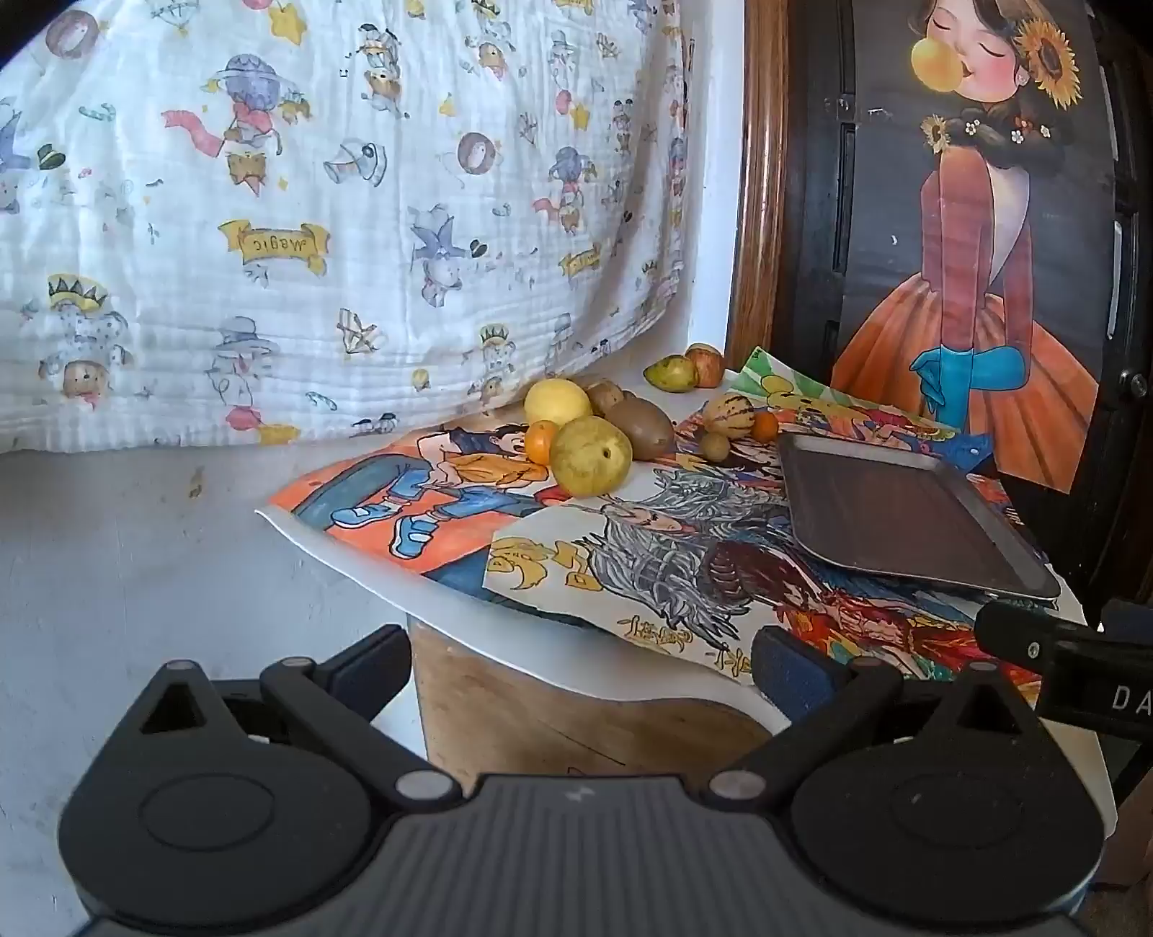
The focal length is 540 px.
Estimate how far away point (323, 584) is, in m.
0.354
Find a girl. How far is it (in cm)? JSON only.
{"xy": [946, 349], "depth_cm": 81.5}
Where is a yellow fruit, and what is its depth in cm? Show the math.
Location: (590, 457)
Opposite edges: (556, 435), (623, 481)
Size in the image = √((623 − 556)² + (481 − 435)²) = 81 px
Actual size ≈ 5.2 cm
Depth = focal length × actual size / size in the image = 540 × 5.2 / 81 = 34.7 cm
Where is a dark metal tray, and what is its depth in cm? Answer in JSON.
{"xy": [870, 509], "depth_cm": 38.0}
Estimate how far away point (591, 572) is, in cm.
24.5
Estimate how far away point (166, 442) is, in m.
0.224
